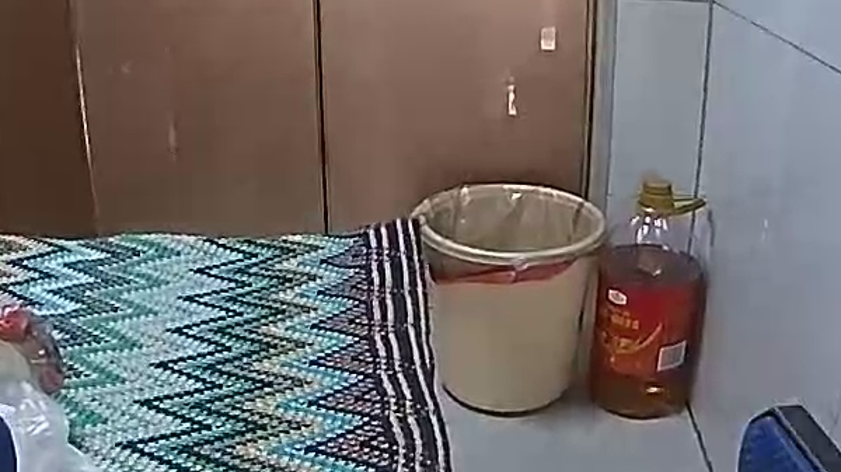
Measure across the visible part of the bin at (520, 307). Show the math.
True size ≈ 36.2 cm
Edges: (508, 184), (508, 413)
Apparent size = 413 − 184 = 229 px
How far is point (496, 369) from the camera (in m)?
1.219
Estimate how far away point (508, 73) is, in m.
1.415
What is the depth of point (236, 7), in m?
1.429
